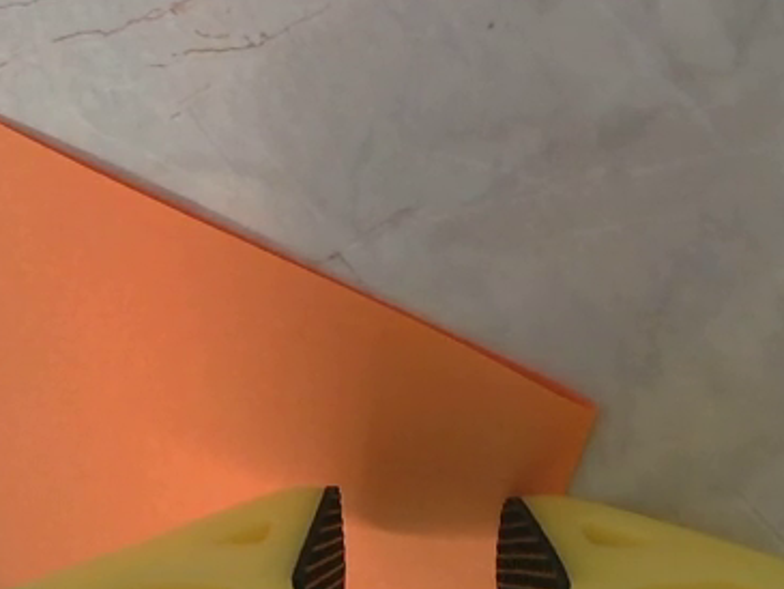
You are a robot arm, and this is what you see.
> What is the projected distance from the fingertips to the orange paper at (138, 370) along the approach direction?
Estimated 2.1 cm.
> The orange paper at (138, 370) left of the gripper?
yes
